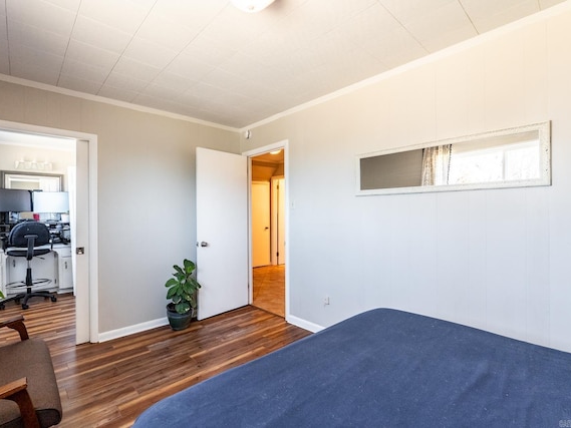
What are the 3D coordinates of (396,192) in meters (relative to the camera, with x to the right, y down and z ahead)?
(0.92, -0.17, 2.37)

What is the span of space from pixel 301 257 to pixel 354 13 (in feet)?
7.43

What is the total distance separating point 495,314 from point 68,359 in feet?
11.3

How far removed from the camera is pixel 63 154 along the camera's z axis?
481 centimetres

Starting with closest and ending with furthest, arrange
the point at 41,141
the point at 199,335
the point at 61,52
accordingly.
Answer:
the point at 61,52
the point at 199,335
the point at 41,141

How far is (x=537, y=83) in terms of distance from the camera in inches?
69.1

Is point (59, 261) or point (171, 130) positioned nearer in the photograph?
point (171, 130)

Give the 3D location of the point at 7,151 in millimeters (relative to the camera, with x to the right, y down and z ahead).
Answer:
(-4382, -980, 4340)

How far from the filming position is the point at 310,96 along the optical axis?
2920 millimetres

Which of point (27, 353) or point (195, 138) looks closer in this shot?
point (27, 353)

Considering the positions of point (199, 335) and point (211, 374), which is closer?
point (211, 374)

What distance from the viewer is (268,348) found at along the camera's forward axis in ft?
8.88

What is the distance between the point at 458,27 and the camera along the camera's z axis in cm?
186

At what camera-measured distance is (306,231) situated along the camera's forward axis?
314 centimetres

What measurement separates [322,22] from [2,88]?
2.71 metres

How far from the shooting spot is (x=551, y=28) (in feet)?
5.61

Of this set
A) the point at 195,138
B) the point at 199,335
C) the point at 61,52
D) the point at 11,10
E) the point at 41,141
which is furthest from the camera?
the point at 41,141

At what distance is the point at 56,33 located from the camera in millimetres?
1812

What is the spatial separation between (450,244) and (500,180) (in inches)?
20.7

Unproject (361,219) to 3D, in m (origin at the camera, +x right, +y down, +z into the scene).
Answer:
(0.70, 0.05, 2.62)

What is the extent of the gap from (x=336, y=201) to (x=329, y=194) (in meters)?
0.12

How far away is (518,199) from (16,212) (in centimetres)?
629

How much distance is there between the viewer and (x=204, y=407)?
92 centimetres
